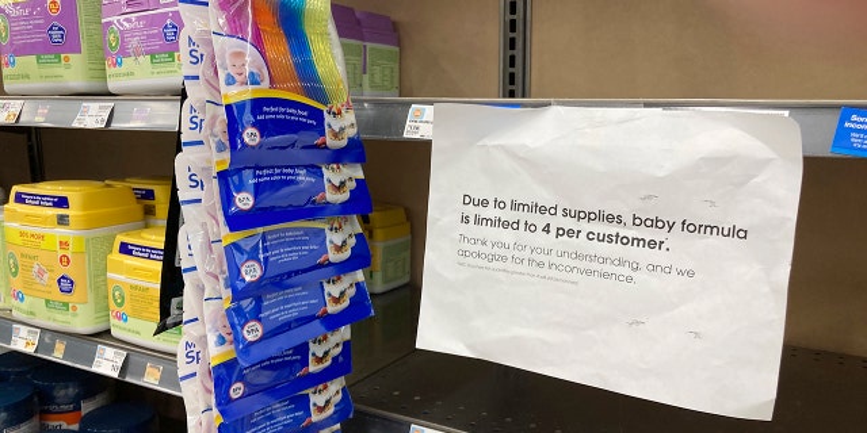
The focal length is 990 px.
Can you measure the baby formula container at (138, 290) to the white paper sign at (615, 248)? 21 inches.
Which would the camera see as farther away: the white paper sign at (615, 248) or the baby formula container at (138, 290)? The baby formula container.
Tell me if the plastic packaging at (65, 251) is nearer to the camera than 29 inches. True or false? False.
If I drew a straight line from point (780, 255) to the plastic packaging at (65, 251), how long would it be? 30 inches.
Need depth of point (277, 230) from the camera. 34 inches.
